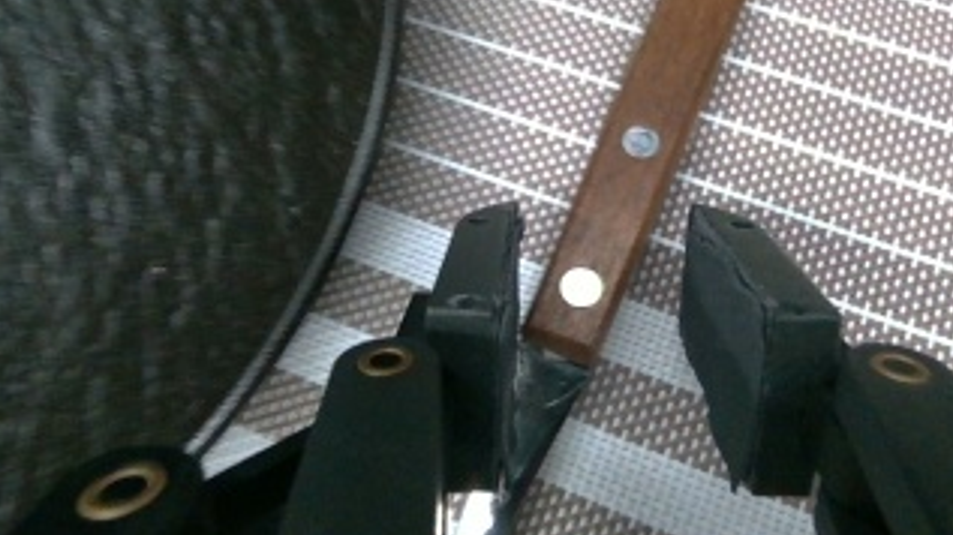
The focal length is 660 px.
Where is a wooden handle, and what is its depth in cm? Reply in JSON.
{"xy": [668, 79], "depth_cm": 11.9}
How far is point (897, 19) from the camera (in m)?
0.129
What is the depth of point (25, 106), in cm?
13.0
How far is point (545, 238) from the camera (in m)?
0.123
